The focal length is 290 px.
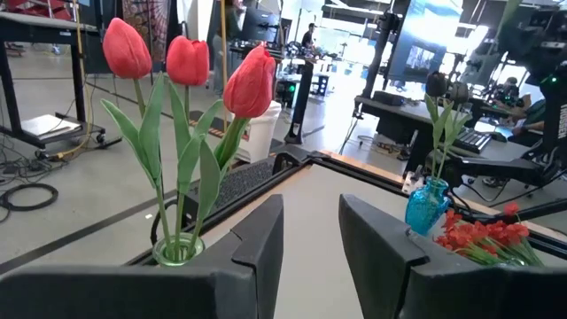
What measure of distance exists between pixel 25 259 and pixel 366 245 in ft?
6.218

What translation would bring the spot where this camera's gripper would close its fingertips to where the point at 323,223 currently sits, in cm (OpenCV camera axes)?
(7.1, 11.2, 50.4)

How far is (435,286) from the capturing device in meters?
0.050

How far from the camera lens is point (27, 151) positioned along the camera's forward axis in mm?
2251

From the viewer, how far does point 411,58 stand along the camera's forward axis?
4.360 feet

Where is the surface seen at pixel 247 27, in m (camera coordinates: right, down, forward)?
(-0.569, -2.007, 4.269)

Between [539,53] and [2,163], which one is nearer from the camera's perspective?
[539,53]

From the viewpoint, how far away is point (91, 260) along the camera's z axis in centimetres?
145.0

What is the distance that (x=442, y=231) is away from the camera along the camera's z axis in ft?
2.109

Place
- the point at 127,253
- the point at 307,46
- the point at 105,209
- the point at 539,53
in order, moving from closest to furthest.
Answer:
1. the point at 539,53
2. the point at 127,253
3. the point at 105,209
4. the point at 307,46

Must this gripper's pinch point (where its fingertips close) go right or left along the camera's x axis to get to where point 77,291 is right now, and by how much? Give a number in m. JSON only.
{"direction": "left", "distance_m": 0.036}

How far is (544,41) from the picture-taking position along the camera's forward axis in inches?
23.24

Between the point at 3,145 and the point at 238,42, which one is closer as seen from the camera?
the point at 3,145

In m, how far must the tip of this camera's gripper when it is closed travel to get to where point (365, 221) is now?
0.032

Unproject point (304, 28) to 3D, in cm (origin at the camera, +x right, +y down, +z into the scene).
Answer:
(31.3, -225.0, 481.9)

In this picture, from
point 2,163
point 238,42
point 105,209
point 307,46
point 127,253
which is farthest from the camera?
point 307,46

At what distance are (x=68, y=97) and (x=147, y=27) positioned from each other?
9.304 feet

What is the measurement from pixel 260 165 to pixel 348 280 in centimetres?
104.6

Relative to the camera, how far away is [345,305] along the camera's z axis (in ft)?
1.400

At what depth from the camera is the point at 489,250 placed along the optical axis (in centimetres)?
57.3

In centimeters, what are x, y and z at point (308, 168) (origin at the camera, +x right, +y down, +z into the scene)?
(6.8, 1.9, 85.7)

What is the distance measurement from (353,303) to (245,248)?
1.413 ft

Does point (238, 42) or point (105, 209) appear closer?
point (105, 209)

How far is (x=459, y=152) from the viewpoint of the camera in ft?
3.738

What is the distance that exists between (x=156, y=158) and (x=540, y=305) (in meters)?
0.289

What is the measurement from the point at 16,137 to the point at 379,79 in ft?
8.995

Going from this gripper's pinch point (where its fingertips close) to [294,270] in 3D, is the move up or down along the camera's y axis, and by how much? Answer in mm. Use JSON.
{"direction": "down", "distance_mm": 160}
